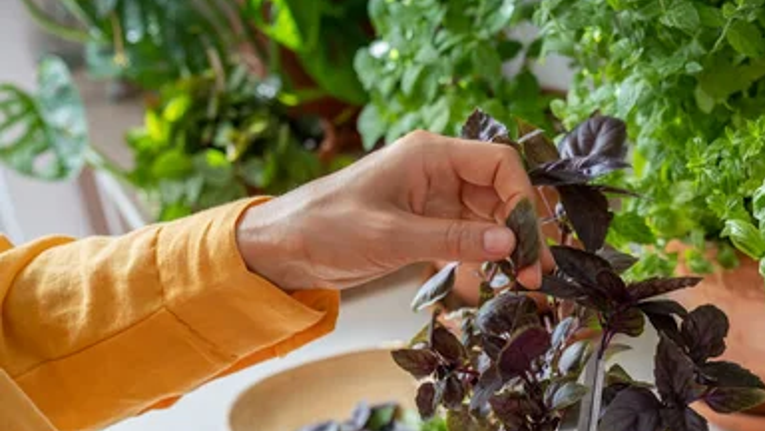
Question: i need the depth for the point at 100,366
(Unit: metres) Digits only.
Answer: 1.21

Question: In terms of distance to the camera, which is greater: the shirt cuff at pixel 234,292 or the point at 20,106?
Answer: point at 20,106

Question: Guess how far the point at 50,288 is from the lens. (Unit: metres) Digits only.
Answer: 1.20

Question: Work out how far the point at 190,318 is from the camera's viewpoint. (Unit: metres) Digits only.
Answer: 1.20

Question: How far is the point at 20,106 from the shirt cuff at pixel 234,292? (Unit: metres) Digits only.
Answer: 0.70

